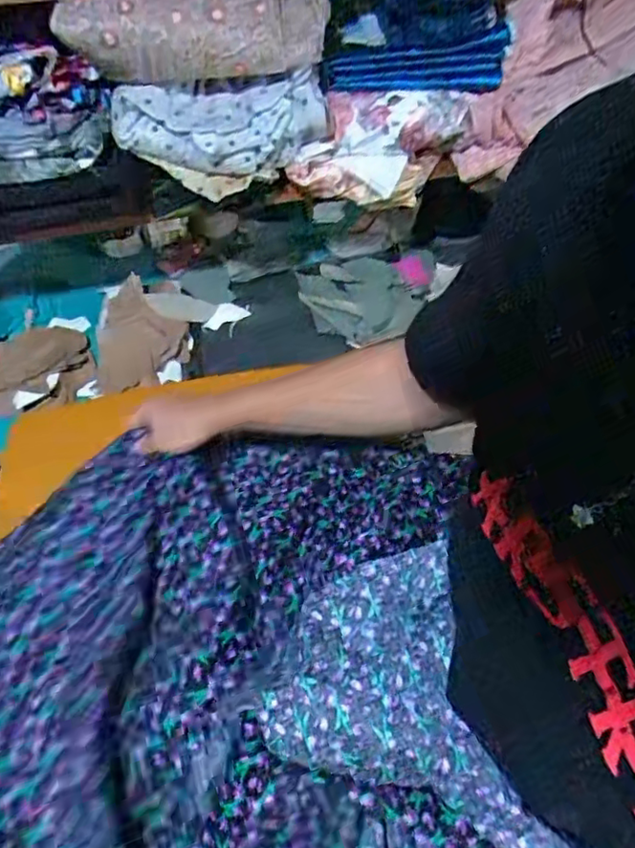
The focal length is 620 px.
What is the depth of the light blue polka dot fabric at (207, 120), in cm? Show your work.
Edges: (113, 136), (328, 118)
True span: about 21.5 cm
Span in the image = sqrt((328 - 113)^2 + (136 - 118)^2) = 216 px
Distance from the camera = focal length * true span / span in the image = 620 * 21.5 / 216 = 61.7 cm
